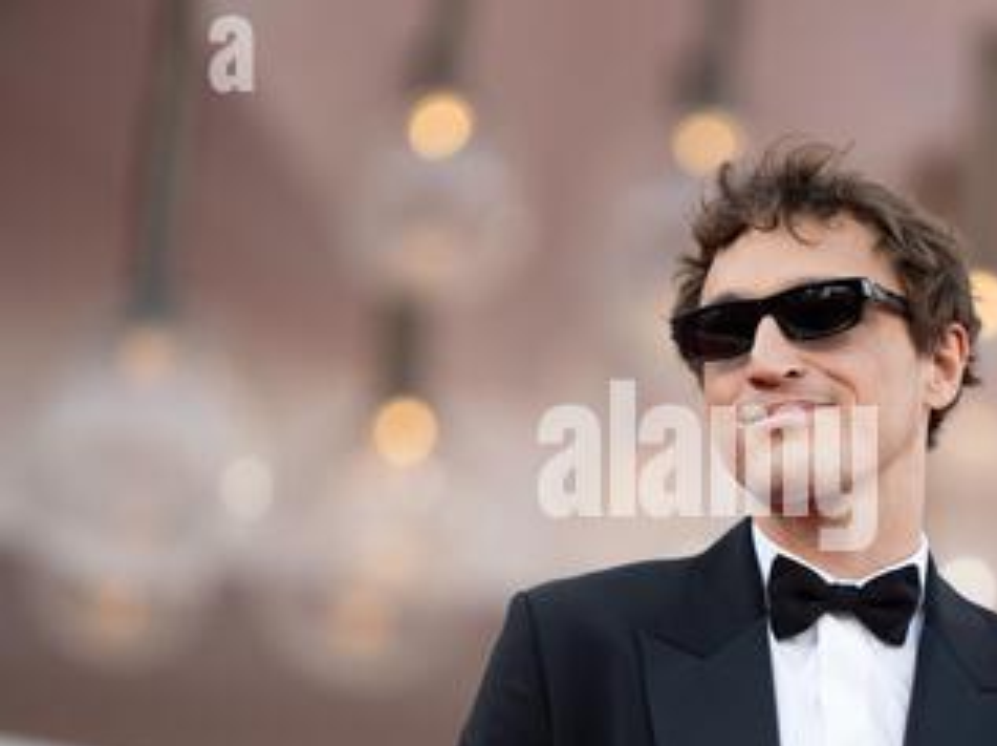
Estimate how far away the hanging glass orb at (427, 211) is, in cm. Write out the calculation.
Edges: (348, 222), (532, 222)
Physical span ≈ 20.5 cm
Apparent span = 532 - 348 = 184 px
Focal length ≈ 4670 px
Distance from the camera = focal length · physical span / apparent span = 4670 · 20.5 / 184 = 520.3 cm
